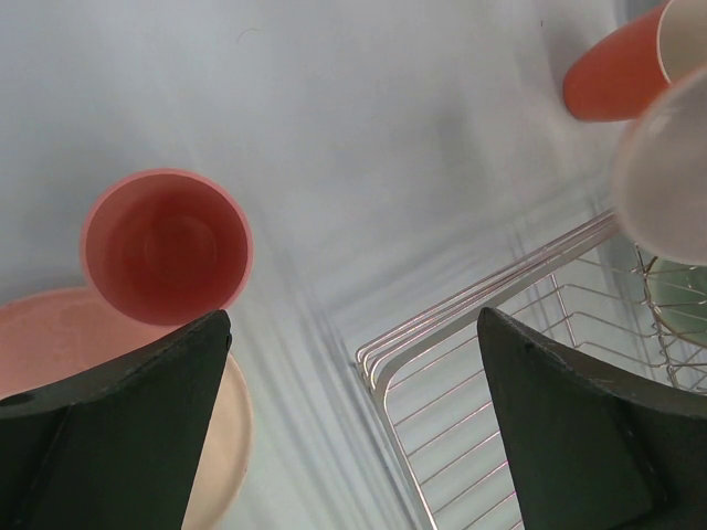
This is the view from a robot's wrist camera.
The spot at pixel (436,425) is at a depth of 0.379 m.
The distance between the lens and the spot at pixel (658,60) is 0.316 m.
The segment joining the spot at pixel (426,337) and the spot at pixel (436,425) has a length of 0.080 m.
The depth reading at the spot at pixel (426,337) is 0.373 m.
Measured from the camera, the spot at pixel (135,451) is 0.087 m away.
